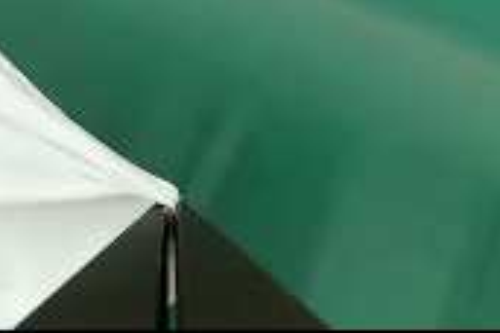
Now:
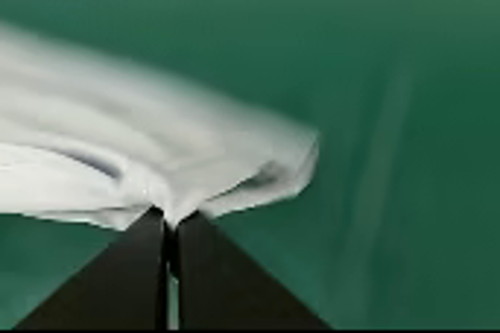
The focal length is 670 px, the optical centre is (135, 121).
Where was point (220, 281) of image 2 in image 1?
on the gripper
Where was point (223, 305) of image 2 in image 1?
on the gripper
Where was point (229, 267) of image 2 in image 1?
on the gripper
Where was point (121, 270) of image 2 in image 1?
on the gripper
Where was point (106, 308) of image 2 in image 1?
on the gripper
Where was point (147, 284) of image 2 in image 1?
on the gripper
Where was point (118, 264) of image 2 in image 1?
on the gripper
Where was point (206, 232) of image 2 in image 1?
on the gripper
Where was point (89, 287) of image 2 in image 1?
on the gripper
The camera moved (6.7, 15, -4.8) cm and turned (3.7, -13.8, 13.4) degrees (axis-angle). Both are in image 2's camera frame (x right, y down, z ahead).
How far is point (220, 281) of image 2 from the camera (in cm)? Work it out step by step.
Match in image 1: it moves with the camera, so can't triangulate
Depth ≈ 12.3 cm
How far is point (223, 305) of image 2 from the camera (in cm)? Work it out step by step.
Match in image 1: it moves with the camera, so can't triangulate
Depth ≈ 11.5 cm
